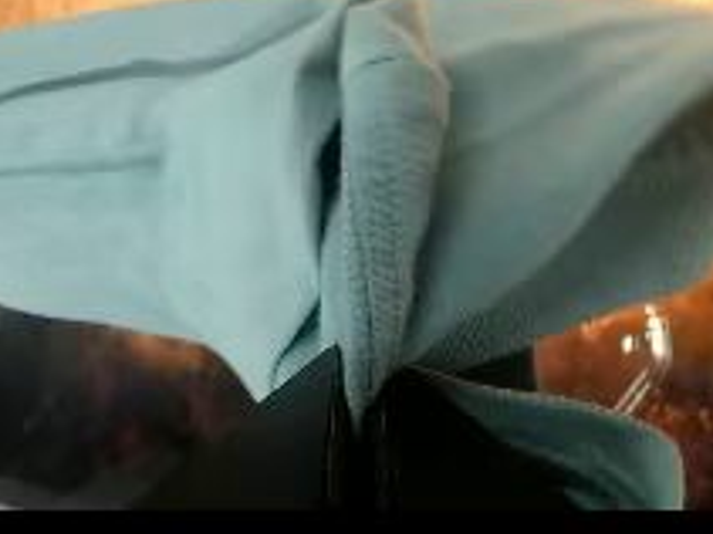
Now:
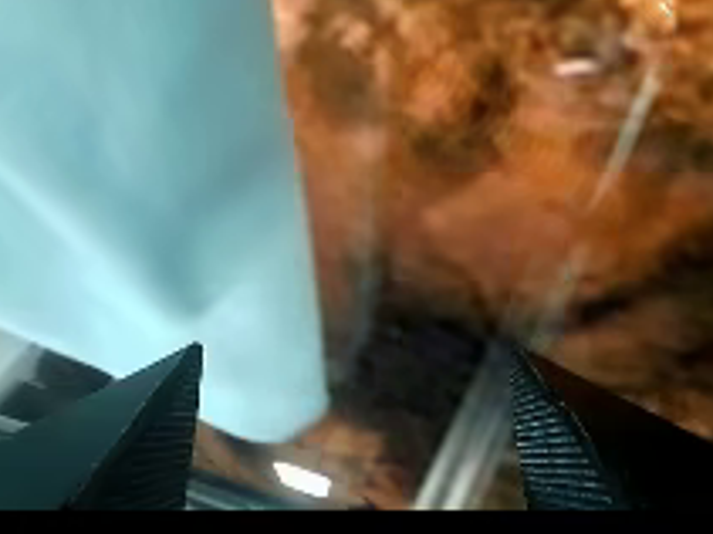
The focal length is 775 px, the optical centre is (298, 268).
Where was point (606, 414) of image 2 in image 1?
on the gripper
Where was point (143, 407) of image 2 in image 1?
on the gripper
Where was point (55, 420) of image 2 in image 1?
on the gripper
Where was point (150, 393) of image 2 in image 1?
on the gripper
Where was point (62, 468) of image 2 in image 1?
on the gripper
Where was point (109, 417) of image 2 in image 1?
on the gripper
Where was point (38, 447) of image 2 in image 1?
on the gripper
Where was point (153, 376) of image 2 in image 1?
on the gripper
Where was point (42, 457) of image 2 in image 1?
on the gripper
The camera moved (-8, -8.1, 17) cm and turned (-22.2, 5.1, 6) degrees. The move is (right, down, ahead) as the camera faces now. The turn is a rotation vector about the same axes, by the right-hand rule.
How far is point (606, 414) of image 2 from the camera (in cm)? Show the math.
Same point in image 1: it moves with the camera, so can't triangulate
Depth by eye ≈ 13.6 cm
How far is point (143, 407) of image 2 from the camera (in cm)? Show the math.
Same point in image 1: it moves with the camera, so can't triangulate
Depth by eye ≈ 13.8 cm
